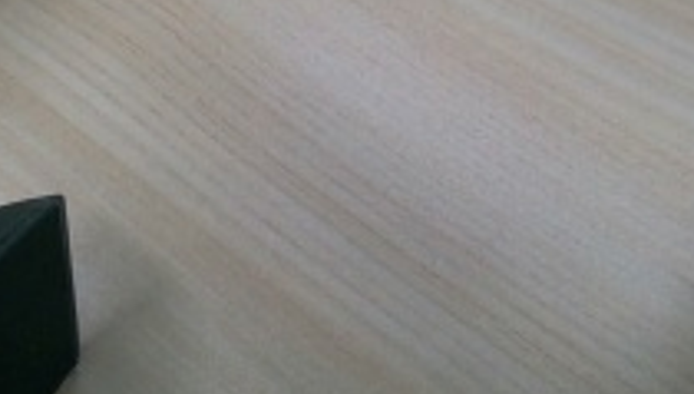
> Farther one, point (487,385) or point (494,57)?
point (494,57)
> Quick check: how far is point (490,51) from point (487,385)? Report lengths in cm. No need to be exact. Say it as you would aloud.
five centimetres
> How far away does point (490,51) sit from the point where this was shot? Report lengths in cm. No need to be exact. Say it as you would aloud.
twelve centimetres
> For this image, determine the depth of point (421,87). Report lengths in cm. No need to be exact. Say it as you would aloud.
eleven centimetres
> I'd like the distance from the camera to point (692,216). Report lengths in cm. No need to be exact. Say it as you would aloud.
ten centimetres
